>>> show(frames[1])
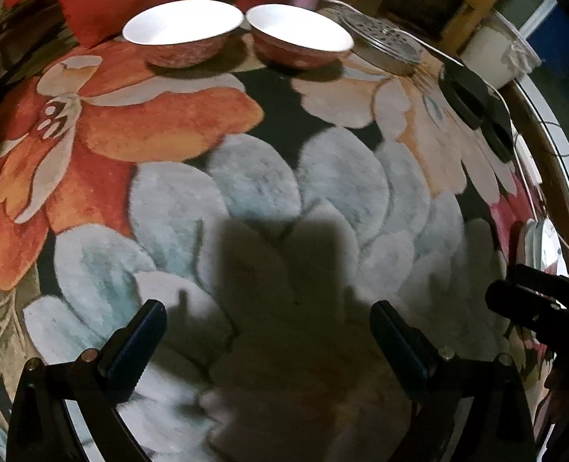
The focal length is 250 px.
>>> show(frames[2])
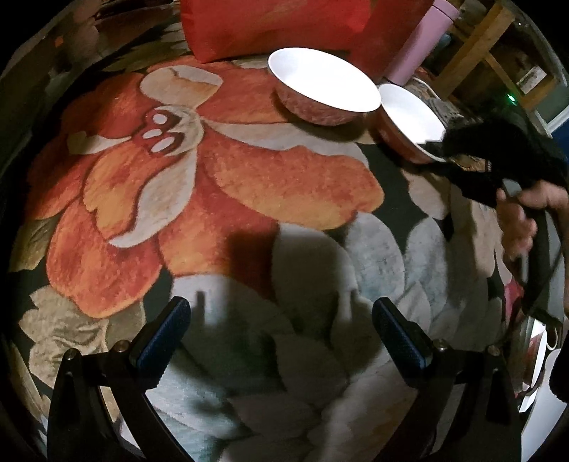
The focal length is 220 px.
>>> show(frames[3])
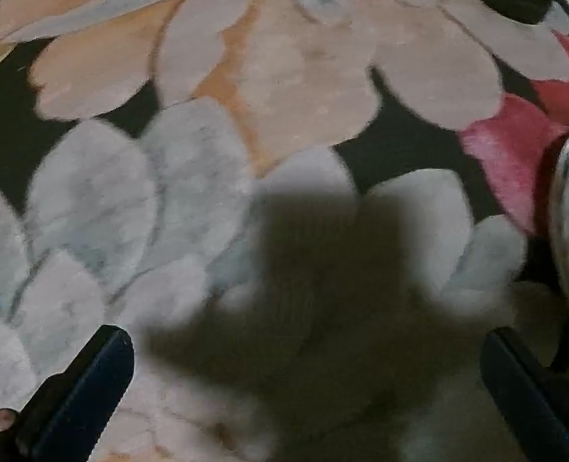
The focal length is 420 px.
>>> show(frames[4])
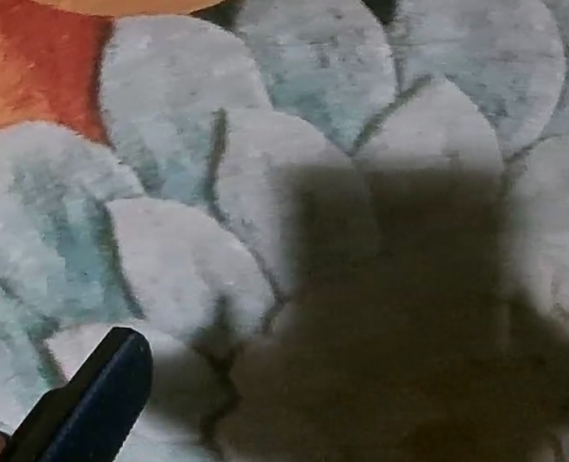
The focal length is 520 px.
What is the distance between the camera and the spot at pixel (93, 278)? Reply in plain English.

About 0.182 metres from the camera.

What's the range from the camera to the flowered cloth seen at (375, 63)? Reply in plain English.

Roughly 0.200 metres from the viewpoint.

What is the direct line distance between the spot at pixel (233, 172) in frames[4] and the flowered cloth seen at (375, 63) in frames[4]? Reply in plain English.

About 0.072 metres, straight-line.

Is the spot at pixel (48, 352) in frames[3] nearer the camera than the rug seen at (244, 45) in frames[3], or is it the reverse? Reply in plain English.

I'd say the spot at pixel (48, 352) in frames[3].

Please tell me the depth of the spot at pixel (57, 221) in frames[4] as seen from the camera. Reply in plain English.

It's about 0.185 metres away.

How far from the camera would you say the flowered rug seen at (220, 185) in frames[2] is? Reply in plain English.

About 0.158 metres.

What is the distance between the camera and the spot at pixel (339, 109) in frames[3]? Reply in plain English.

Roughly 0.253 metres.

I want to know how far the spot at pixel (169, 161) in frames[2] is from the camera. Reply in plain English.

Approximately 0.154 metres.

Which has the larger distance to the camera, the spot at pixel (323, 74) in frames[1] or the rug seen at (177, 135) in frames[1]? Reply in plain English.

The spot at pixel (323, 74) in frames[1] is the farther one.

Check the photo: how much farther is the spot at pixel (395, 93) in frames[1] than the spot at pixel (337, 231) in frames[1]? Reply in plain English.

Depth difference is 0.080 metres.

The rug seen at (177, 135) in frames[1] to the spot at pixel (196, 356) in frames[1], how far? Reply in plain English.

~0.157 metres

